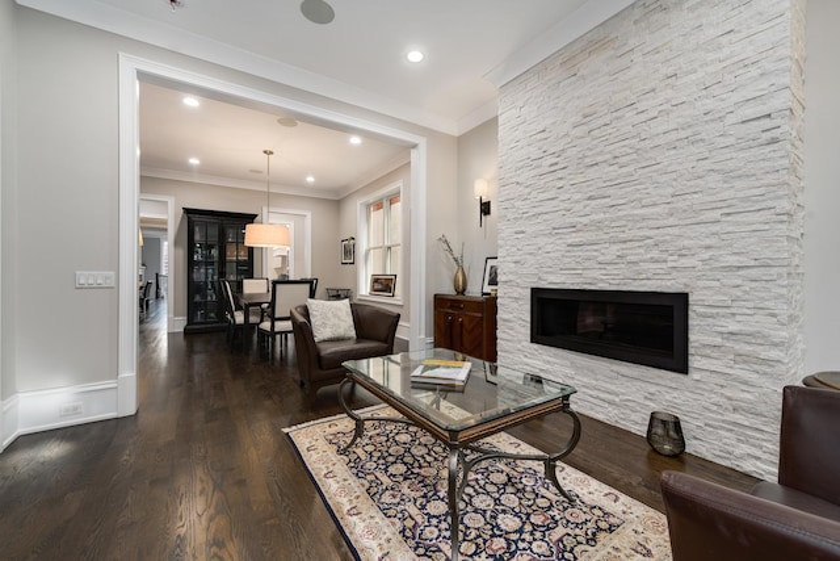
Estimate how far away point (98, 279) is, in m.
2.44
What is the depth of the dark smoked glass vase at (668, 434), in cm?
204.5
